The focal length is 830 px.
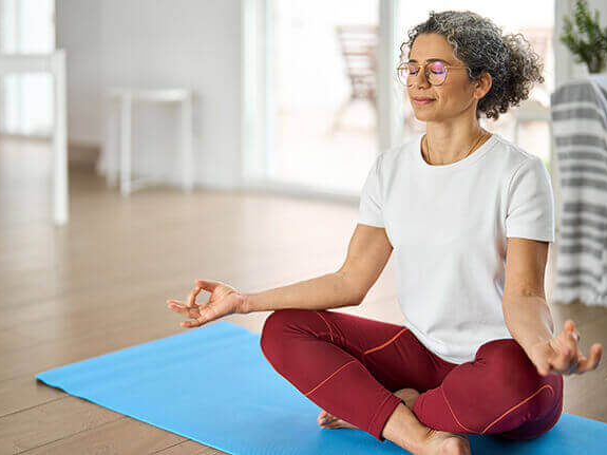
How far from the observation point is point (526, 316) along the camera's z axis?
128cm

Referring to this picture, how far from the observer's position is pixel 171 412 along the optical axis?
1.72m

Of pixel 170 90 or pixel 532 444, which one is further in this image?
pixel 170 90

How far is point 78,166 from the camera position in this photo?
6340mm

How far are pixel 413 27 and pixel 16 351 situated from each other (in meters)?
1.32

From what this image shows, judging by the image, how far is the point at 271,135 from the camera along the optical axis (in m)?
5.10

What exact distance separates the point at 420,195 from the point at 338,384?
361 mm

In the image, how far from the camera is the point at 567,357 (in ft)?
3.71

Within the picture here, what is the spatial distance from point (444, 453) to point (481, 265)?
317 millimetres

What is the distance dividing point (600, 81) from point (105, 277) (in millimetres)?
1811

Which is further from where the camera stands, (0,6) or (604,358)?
(0,6)

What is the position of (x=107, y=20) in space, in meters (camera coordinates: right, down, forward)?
(-1.36, -1.43, 5.77)

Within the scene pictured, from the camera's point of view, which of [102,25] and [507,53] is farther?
[102,25]

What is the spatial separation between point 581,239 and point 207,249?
152 centimetres

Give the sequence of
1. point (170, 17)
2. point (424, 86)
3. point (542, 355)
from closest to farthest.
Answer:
1. point (542, 355)
2. point (424, 86)
3. point (170, 17)

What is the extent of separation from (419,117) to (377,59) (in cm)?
309

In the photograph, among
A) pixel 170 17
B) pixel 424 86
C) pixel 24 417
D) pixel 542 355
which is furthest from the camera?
pixel 170 17

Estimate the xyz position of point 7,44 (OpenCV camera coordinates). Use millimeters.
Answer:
(-2816, -1740, 7930)

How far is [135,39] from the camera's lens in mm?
5563

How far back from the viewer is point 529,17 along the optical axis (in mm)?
3929

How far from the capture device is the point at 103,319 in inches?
95.9

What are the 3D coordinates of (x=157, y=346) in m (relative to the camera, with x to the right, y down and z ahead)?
(-0.38, 0.31, 2.16)

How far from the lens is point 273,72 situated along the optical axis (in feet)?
16.5
